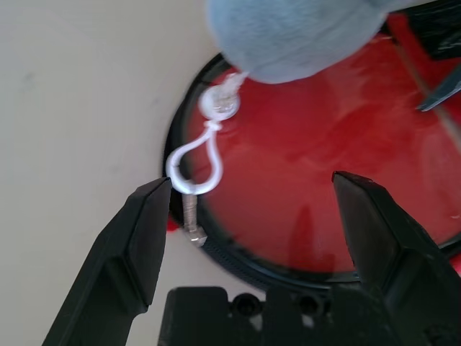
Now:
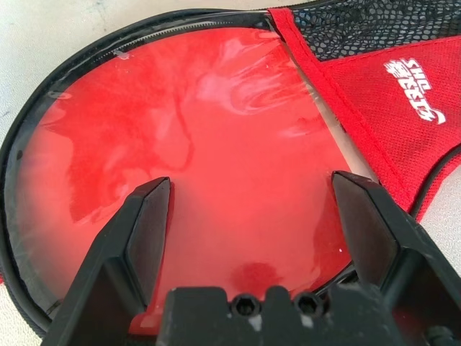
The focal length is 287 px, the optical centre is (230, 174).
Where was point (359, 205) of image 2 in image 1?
on the gripper
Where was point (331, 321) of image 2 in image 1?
on the gripper
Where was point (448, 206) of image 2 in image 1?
out of view
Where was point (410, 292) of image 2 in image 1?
on the gripper
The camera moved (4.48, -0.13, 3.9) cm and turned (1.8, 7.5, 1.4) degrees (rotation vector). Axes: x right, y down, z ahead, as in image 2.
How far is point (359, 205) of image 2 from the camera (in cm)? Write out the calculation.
Match in image 1: it moves with the camera, so can't triangulate
Depth by eye ≈ 10.3 cm
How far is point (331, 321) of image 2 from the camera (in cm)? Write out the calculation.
Match in image 1: it moves with the camera, so can't triangulate
Depth by eye ≈ 5.6 cm
